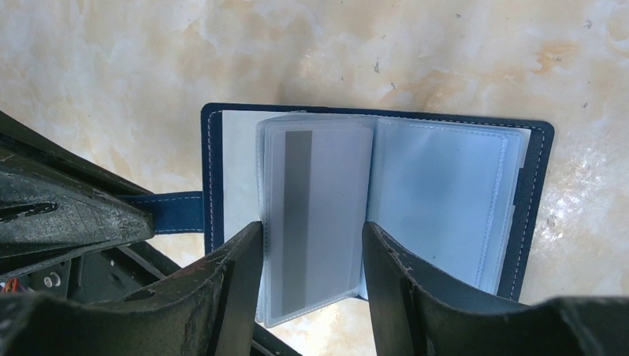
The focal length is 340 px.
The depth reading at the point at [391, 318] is 9.3 cm.
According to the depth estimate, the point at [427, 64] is 15.4 cm from the camera.
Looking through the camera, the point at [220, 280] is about 8.5 cm away.
